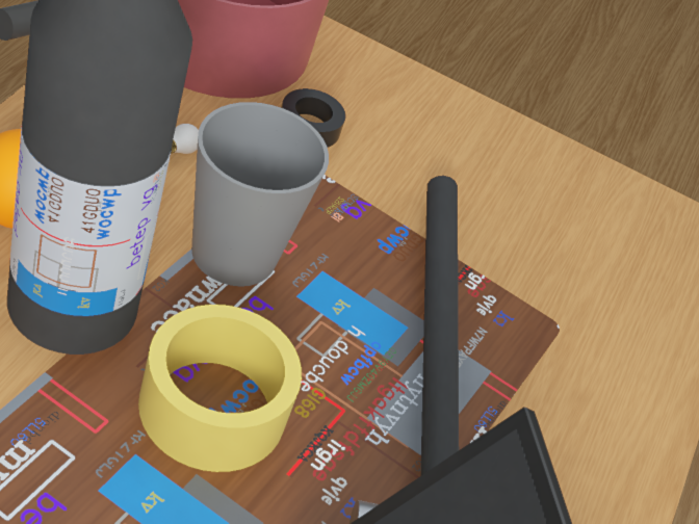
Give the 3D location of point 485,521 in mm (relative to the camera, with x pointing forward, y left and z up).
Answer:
(604, -67, -128)

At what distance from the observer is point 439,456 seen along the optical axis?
0.785 metres

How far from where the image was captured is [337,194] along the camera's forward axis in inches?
38.10

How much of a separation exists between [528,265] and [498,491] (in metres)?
0.389

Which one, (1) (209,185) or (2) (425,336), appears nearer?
(1) (209,185)

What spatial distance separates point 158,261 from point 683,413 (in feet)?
1.315

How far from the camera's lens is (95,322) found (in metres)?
0.777

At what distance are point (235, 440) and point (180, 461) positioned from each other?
0.145 feet

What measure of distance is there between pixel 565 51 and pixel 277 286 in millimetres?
1979

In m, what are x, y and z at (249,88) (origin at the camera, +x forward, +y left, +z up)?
(1.015, 0.084, 0.145)

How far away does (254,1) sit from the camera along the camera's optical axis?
111.4 cm

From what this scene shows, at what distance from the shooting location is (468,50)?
8.636 feet

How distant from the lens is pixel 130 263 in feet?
2.469

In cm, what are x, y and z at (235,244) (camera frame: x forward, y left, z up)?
(83.5, 7.8, 1.2)

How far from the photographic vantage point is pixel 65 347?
0.789m

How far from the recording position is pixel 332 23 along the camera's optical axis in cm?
112.9

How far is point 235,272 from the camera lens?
2.823ft

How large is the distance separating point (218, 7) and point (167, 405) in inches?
14.11

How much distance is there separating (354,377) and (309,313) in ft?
0.202
